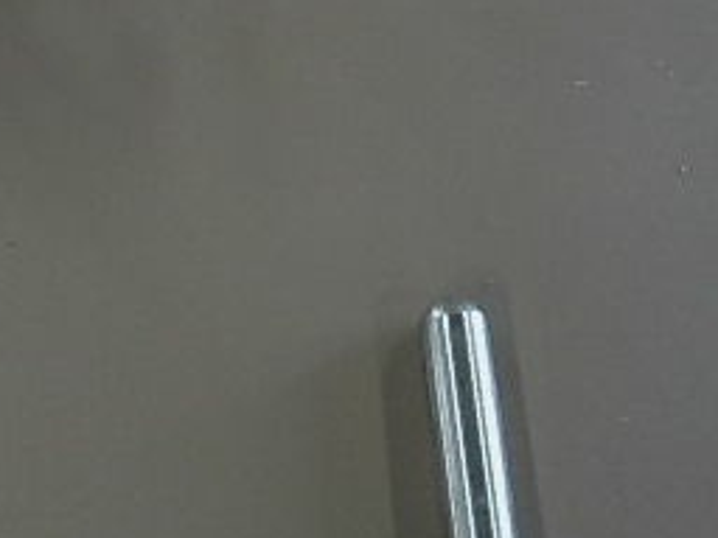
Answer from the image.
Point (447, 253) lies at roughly 464 mm from the camera.
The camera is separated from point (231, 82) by 473 mm.
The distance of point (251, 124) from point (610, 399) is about 160 mm.
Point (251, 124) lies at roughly 470 mm from the camera.
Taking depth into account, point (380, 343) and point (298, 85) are 100 mm apart.
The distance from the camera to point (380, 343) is 454 mm.
